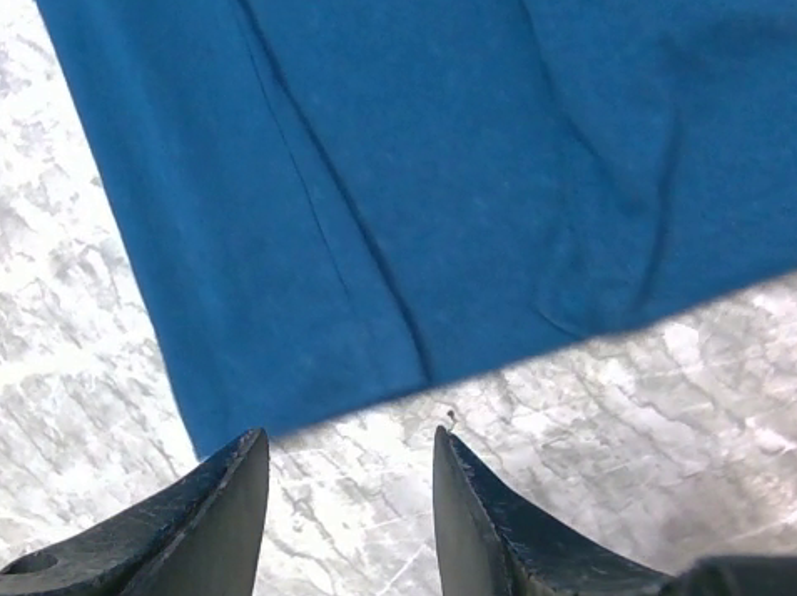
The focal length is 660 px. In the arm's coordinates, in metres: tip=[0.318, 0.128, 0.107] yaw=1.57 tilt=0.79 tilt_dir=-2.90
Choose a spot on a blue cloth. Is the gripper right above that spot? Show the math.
Blue cloth: pixel (393, 181)
Where the gripper would land: (419, 388)
Offset right in the image ≈ -0.010 m
Offset up in the image ≈ 0.074 m
Image right, in the arm's axes = (cos(yaw), sin(yaw)) = (cos(1.57), sin(1.57)) = (0.001, 1.000)
Image up, in the arm's axes = (-sin(yaw), cos(yaw)) = (-1.000, 0.001)
Move = offset right × image right + offset up × image up = -0.010 × (0.001, 1.000) + 0.074 × (-1.000, 0.001) = (-0.074, -0.010) m
New position = tip + move = (0.318, 0.128) + (-0.074, -0.010) = (0.244, 0.118) m
Distance to move = √((-0.074)² + (-0.010)²) = 0.075 m
Lined up (within 0.02 m)? 0.075 ≥ 0.02, so no
